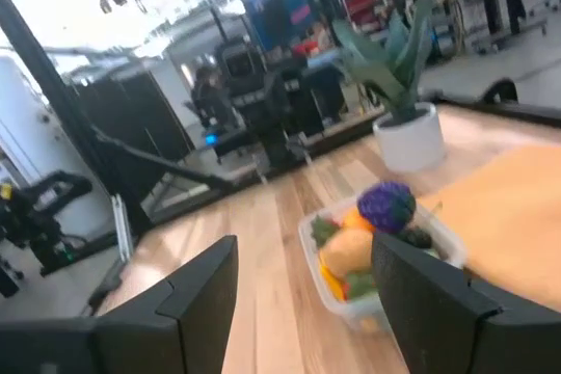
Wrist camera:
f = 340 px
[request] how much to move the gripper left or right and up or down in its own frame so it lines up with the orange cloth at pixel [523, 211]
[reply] Right: 20.9 cm, down: 6.6 cm
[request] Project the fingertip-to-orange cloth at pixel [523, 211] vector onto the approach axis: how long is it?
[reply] 17.4 cm
